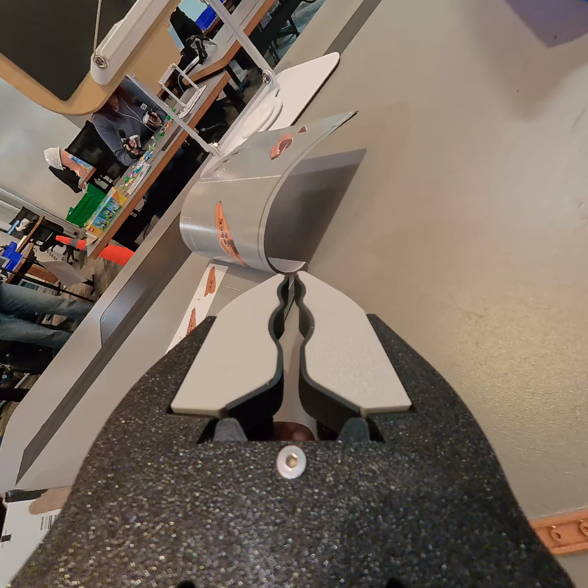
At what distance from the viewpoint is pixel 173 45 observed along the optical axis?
1.319m

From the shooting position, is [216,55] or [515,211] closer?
[515,211]

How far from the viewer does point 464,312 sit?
0.120 m

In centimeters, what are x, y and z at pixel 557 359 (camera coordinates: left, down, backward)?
(-10.2, 2.5, -9.6)

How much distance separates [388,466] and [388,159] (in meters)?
0.207

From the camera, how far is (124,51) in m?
0.274

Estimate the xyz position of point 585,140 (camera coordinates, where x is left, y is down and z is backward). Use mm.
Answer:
(-143, -76, -122)

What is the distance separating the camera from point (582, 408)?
8.7 cm

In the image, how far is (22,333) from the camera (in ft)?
7.388

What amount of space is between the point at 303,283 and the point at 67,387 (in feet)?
1.421

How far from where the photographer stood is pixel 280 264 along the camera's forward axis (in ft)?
0.658

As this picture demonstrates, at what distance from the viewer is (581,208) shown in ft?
0.365

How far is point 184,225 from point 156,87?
5.363 feet

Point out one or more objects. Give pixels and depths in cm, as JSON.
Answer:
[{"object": "curled booklet page", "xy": [242, 203], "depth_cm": 17.2}]

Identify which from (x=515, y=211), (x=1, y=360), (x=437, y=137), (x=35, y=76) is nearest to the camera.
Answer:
(x=515, y=211)

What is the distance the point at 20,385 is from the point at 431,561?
537.3 centimetres

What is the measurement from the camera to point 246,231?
0.165m

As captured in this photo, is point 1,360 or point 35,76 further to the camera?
point 1,360
